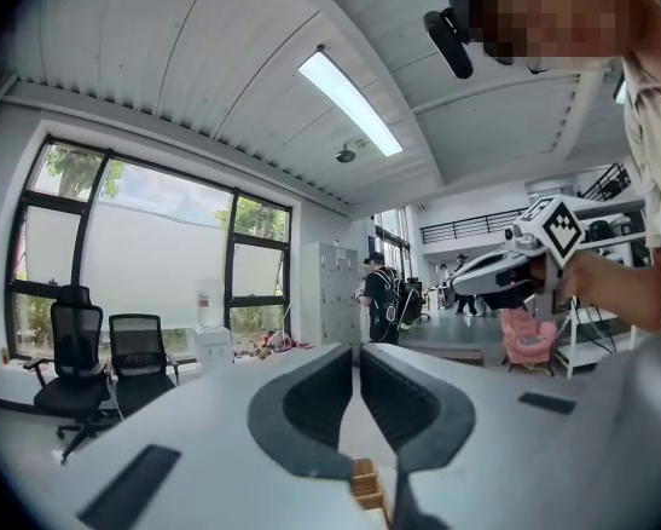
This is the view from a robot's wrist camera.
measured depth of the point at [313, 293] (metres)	2.43
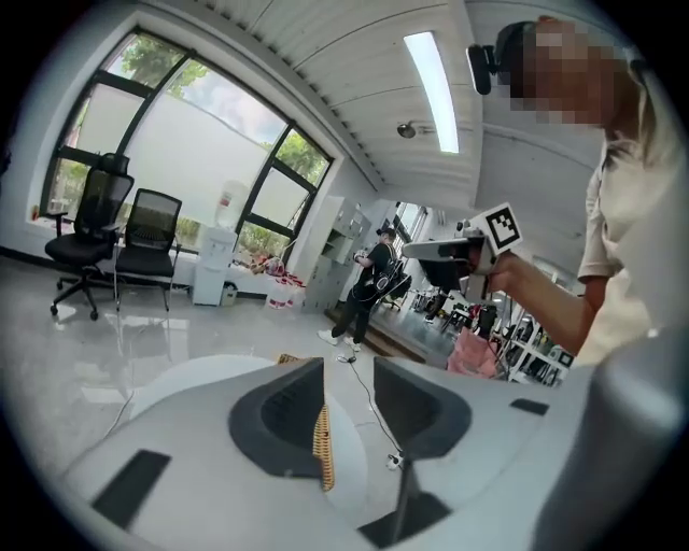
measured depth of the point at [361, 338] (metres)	2.13
